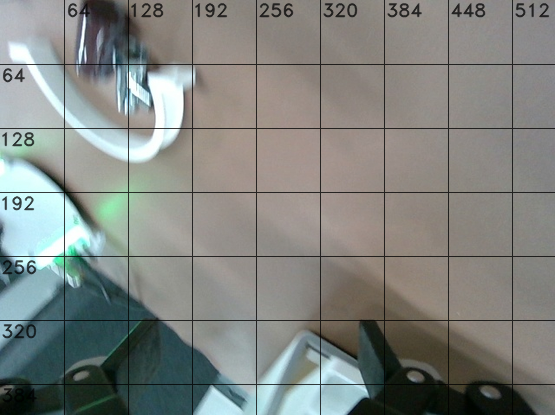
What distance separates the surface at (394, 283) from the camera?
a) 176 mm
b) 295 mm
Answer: b)
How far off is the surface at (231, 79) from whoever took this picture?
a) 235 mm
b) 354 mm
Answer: a)
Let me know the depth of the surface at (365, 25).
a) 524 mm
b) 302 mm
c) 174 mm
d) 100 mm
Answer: c)
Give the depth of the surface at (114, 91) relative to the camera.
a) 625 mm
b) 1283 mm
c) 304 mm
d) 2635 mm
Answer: c)
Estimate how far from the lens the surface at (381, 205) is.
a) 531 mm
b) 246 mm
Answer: b)
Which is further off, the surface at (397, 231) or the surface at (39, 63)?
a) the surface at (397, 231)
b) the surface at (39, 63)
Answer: b)
